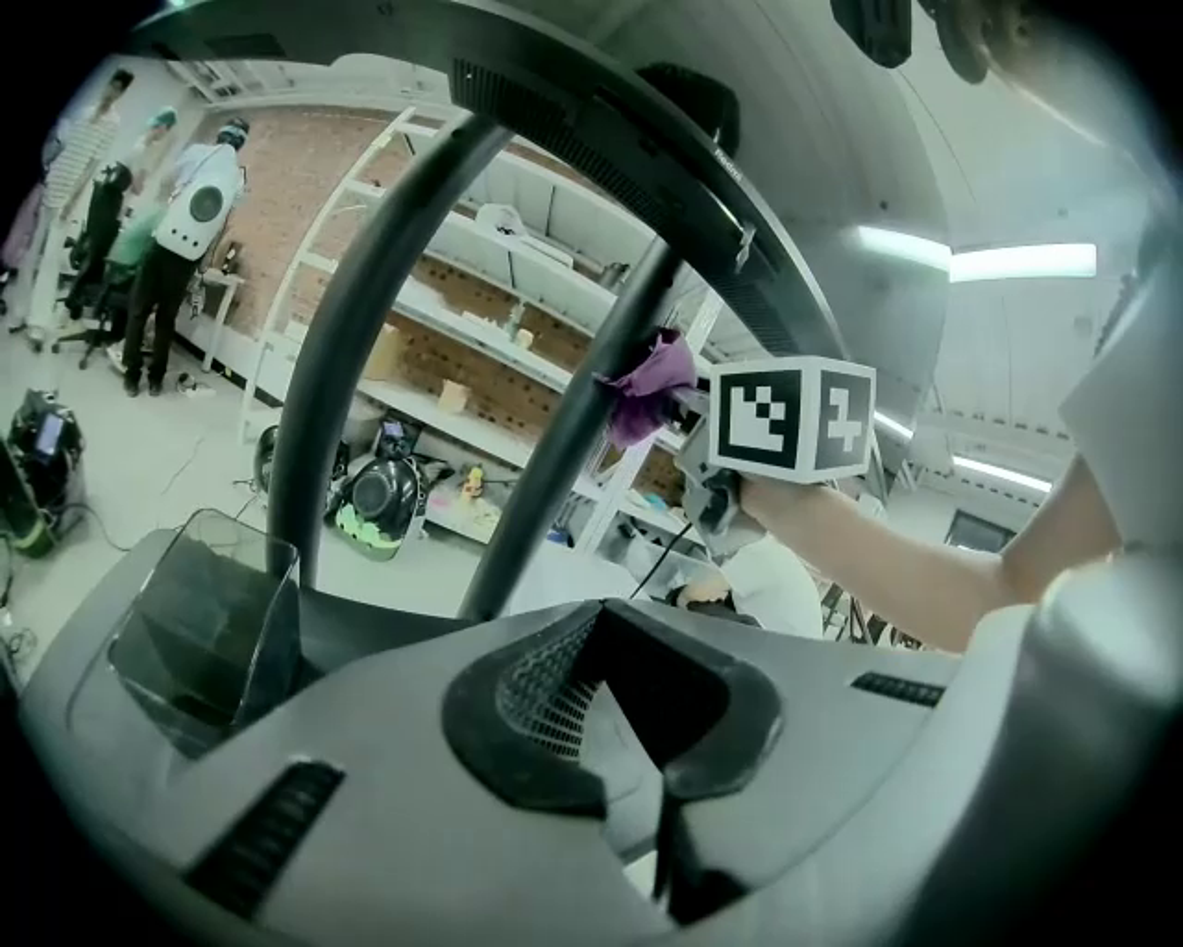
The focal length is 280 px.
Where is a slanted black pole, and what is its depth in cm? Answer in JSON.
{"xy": [577, 426], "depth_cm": 24.5}
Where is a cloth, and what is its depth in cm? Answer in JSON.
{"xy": [668, 370], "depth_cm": 22.5}
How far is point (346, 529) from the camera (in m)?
0.872
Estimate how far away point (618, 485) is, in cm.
138.9
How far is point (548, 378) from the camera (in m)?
1.715
